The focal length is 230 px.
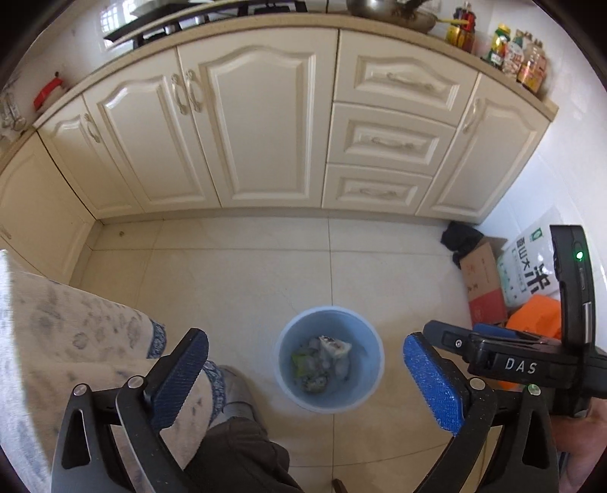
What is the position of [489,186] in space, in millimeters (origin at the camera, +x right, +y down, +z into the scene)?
(655, -290, 650)

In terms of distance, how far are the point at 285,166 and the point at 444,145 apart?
468mm

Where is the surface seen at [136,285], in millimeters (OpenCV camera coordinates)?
(-648, 68, 763)

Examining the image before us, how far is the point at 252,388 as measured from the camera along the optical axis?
2.054ft

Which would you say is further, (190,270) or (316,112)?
(190,270)

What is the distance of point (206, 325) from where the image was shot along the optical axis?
709mm

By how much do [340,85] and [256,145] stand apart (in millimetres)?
272

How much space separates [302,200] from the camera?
77.9cm

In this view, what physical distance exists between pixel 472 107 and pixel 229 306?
36.52 inches

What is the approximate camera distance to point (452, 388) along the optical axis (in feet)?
0.22

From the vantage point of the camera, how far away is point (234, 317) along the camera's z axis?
0.73 metres

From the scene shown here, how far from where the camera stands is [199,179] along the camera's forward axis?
68.0cm

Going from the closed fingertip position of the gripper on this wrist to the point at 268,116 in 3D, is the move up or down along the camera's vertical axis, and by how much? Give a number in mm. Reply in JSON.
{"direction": "up", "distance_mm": 403}

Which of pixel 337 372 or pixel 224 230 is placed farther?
pixel 224 230

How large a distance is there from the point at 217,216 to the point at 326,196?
0.45 m

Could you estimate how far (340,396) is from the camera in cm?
55.8

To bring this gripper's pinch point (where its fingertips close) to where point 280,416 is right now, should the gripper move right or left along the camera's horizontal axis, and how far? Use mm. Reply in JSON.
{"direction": "left", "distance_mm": 72}

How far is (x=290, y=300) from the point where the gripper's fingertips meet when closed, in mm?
634

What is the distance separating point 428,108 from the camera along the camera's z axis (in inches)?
17.77

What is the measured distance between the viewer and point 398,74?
15.12 inches

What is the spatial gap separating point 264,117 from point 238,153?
139 millimetres

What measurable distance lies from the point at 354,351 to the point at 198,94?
735 mm

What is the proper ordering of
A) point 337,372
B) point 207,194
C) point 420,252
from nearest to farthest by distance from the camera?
point 337,372, point 207,194, point 420,252

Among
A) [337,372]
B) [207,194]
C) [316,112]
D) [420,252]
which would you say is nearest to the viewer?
[316,112]

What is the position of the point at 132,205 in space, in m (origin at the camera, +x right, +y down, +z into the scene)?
(-0.672, -0.242, 0.748)

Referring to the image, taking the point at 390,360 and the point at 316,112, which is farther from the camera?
the point at 390,360

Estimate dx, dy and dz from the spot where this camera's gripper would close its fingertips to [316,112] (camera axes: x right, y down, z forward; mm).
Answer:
(24, -407, 366)
